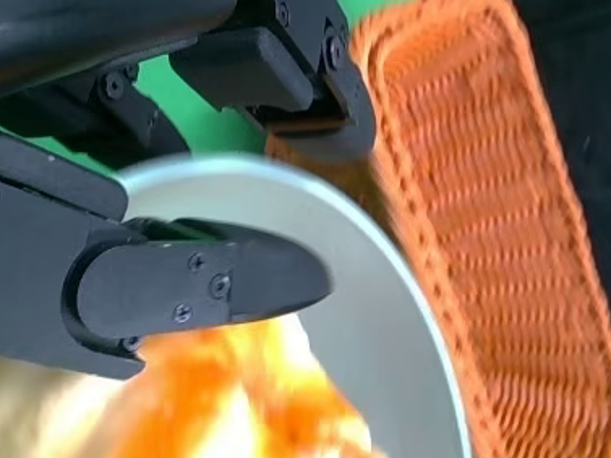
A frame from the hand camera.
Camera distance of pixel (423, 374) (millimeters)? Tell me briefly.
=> Pixel (423, 374) lies at roughly 227 mm from the camera.
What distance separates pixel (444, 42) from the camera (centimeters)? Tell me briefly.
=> In camera coordinates, pixel (444, 42) has a depth of 37.0 cm.
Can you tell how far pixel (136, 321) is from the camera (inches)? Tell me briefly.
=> The distance from the camera to pixel (136, 321) is 4.6 in.
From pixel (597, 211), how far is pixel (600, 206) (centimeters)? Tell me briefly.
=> A straight line from pixel (597, 211) to pixel (600, 206) would be 0.9 cm long.
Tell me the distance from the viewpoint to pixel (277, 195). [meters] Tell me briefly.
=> Along the camera's viewing axis, pixel (277, 195) is 0.185 m out.
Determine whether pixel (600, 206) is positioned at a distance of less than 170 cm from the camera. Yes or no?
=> Yes
